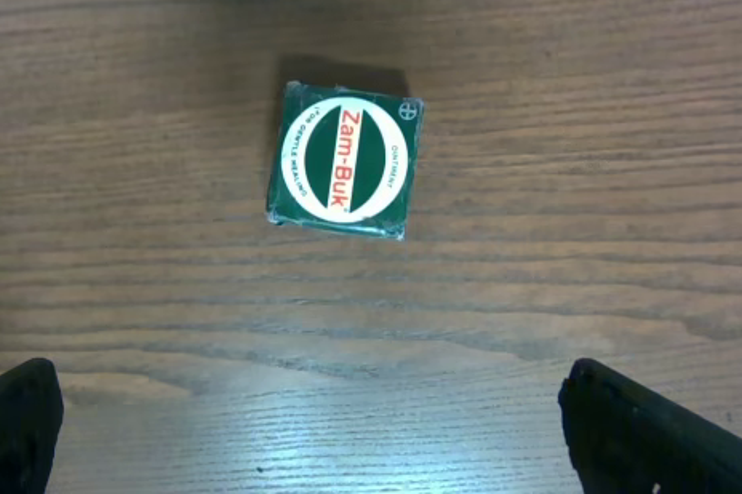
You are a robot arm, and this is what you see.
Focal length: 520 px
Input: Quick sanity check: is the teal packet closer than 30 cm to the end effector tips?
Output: Yep.
